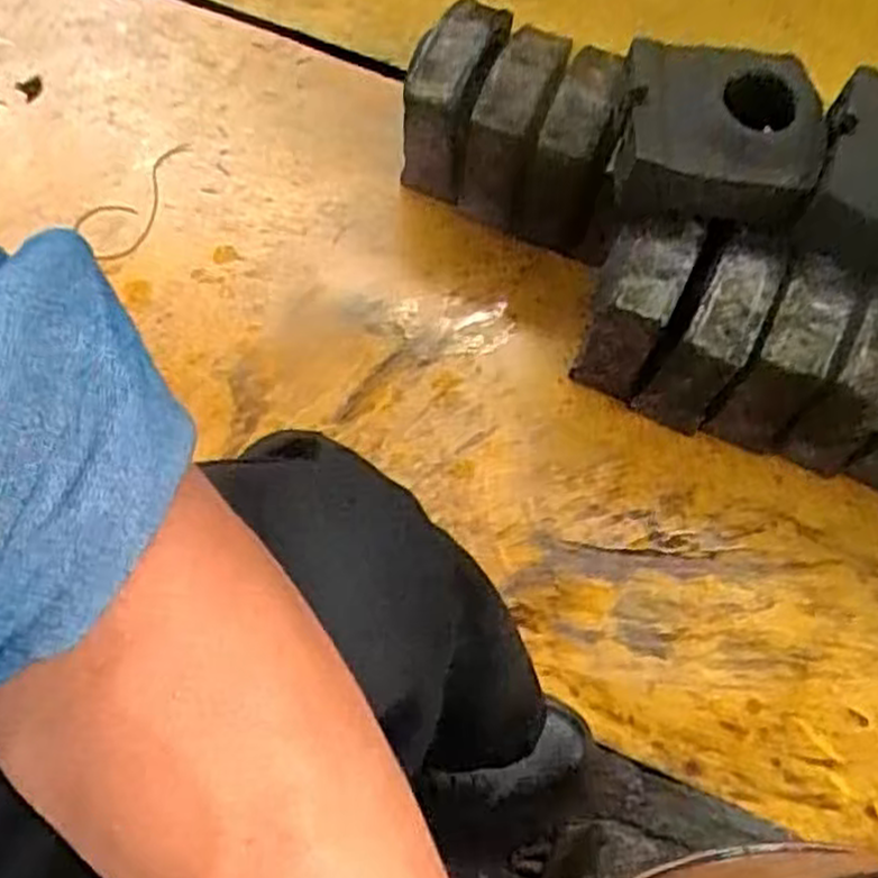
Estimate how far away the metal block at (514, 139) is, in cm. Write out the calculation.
Edges: (541, 30), (475, 217)
True span ≈ 21.8 cm
Apparent span = √((541 − 475)² + (217 − 30)²) = 198 px
Focal length ≈ 880 px
Depth = focal length × true span / apparent span = 880 × 21.8 / 198 = 96.9 cm
